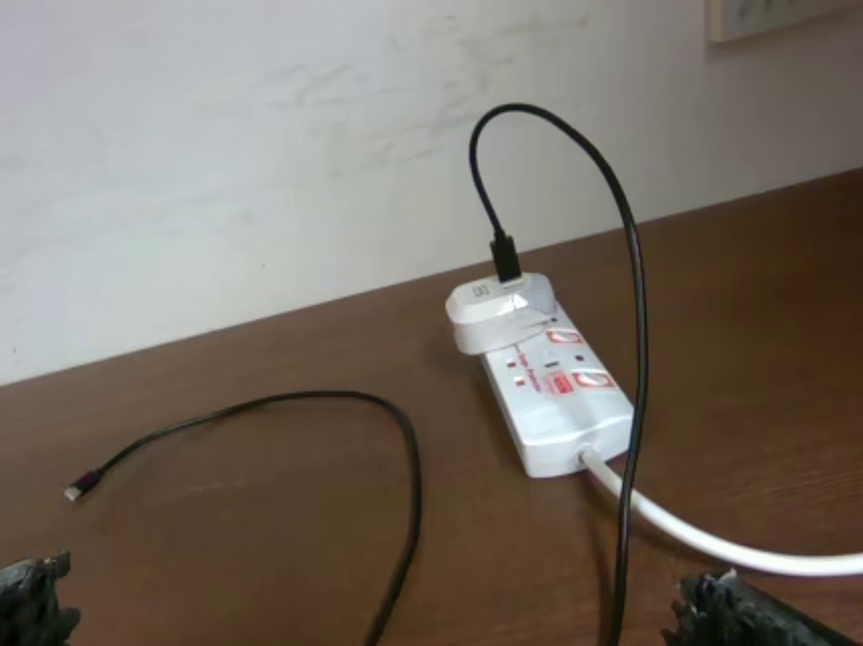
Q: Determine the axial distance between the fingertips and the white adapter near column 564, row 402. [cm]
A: 24.8
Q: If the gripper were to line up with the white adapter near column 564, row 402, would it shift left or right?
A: right
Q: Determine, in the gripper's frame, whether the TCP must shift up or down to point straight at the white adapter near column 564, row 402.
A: down
